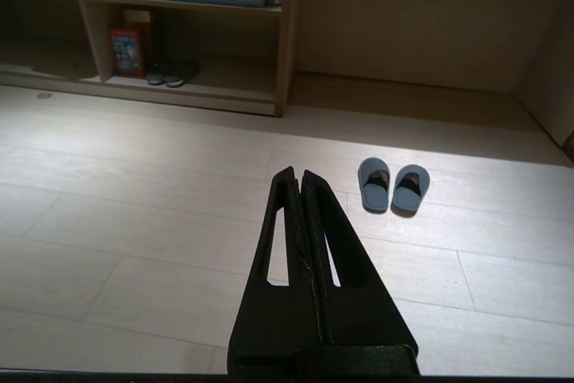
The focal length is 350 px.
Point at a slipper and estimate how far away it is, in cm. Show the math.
Pixel: (373, 169)
Endpoints: (360, 185), (388, 185)
Span in pixels = 388 − 360 = 28 px
True span ≈ 9.6 cm
Depth = focal length × true span ÷ span in pixels = 350 × 9.6 ÷ 28 = 120.0 cm
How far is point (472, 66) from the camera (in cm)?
173.9
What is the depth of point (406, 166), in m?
1.220
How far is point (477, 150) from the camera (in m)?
1.384
